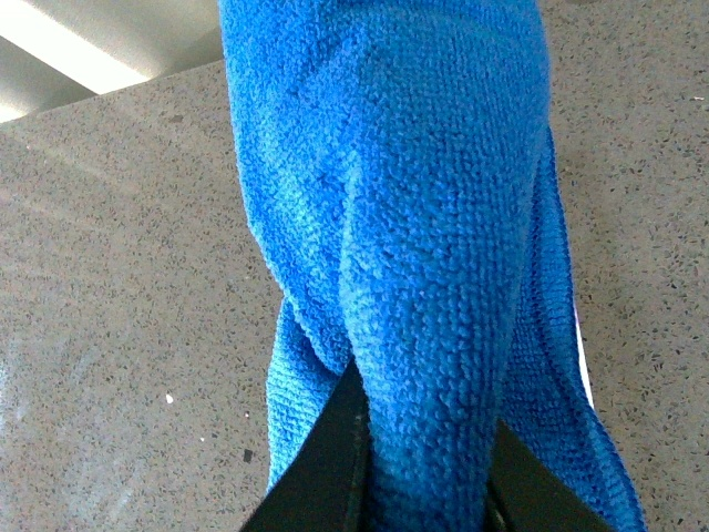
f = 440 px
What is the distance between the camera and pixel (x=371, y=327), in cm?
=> 6.6 cm.
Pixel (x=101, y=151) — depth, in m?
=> 0.363 m.
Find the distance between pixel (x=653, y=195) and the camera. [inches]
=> 8.8 in.
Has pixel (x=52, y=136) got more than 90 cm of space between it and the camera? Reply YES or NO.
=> NO.
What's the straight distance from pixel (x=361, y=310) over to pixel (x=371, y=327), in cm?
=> 0.3 cm.
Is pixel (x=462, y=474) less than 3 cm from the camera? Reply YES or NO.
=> NO.
